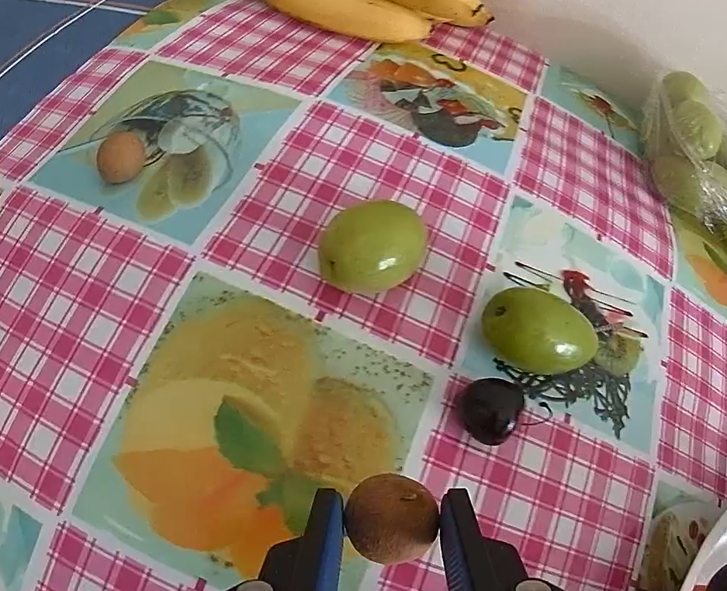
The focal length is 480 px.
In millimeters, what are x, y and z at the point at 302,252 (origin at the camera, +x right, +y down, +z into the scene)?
(-28, -20, 218)

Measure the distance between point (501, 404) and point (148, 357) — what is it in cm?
14.4

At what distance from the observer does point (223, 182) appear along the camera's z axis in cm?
22.9

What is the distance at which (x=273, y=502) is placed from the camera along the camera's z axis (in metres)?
0.163

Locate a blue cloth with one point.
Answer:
[1, 50]

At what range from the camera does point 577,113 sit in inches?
13.20

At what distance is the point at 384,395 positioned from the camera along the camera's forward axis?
19.2 cm

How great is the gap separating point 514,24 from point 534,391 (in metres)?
0.332

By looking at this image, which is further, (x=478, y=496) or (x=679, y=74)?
(x=679, y=74)

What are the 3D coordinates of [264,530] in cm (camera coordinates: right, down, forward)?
(-3.8, 8.5, 15.7)

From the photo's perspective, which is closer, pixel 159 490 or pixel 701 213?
pixel 159 490

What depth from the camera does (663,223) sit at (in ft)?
0.962

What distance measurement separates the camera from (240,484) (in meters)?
0.164

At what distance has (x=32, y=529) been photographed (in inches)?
5.34

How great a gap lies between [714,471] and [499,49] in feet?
1.164

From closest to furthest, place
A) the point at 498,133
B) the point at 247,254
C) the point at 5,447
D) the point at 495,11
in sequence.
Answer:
1. the point at 5,447
2. the point at 247,254
3. the point at 498,133
4. the point at 495,11

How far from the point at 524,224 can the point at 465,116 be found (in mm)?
87

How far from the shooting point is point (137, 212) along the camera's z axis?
0.211m
